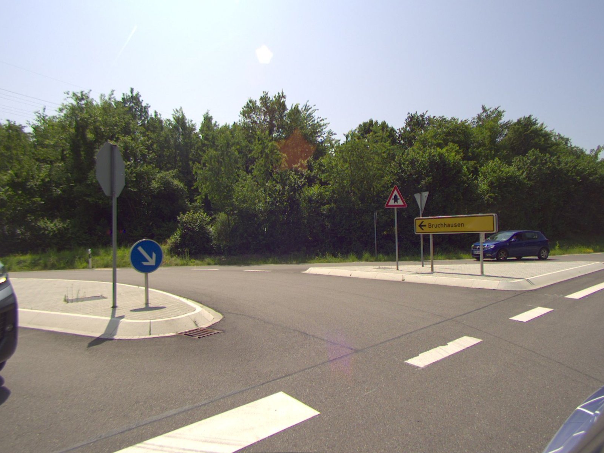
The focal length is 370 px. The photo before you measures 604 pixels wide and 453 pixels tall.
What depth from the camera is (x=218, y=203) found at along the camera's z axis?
954 inches

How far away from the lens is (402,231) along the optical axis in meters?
26.3

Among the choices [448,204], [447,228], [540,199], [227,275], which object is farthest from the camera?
[540,199]

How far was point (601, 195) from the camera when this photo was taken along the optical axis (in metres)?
34.2

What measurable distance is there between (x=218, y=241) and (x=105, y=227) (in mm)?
10323

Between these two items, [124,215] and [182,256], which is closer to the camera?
[182,256]

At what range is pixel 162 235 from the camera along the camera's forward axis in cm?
2855

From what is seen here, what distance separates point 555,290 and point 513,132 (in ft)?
132

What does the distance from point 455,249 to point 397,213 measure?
15.0ft

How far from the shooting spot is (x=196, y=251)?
24.0 meters

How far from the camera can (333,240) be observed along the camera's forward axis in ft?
82.1

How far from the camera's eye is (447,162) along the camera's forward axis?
27.1m

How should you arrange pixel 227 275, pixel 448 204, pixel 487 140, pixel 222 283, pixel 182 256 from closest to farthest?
pixel 222 283, pixel 227 275, pixel 182 256, pixel 448 204, pixel 487 140

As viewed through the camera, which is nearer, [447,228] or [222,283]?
[222,283]

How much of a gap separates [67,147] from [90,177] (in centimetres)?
567

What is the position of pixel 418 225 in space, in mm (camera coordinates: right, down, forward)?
(4434, -19, 14471)

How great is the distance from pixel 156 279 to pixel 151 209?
63.5ft

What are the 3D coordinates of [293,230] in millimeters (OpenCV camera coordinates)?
(-588, 259, 24705)

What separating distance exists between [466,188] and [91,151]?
93.8 ft

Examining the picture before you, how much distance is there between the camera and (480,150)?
122 feet

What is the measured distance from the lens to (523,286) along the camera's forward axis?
9.21m

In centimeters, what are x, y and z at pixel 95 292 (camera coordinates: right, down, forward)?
(-471, 145, 840)

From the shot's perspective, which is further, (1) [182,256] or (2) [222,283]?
(1) [182,256]
